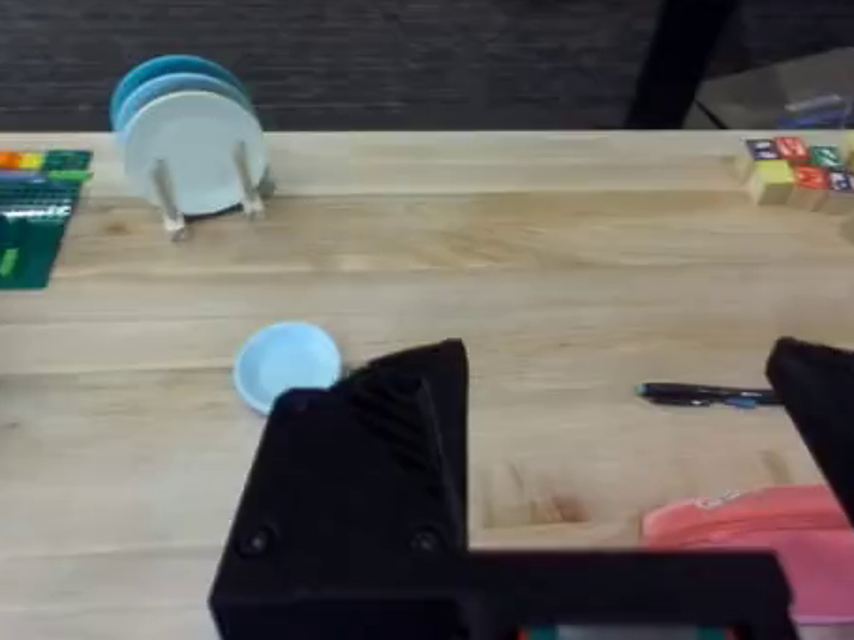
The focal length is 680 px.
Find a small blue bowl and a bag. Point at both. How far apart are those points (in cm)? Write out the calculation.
Small blue bowl: at (286, 363), depth ≈ 53.2 cm
Bag: at (770, 526), depth ≈ 42.7 cm
Difference across the image ≈ 34.3 cm
Depth difference = 53.2 − 42.7 = 10.5 cm
Straight-line distance = √(difference across the image² + depth difference²) = √(34.3² + 10.5²) = 35.9 cm
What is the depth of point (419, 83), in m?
1.996
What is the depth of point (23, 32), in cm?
204.2
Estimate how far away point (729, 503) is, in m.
0.438
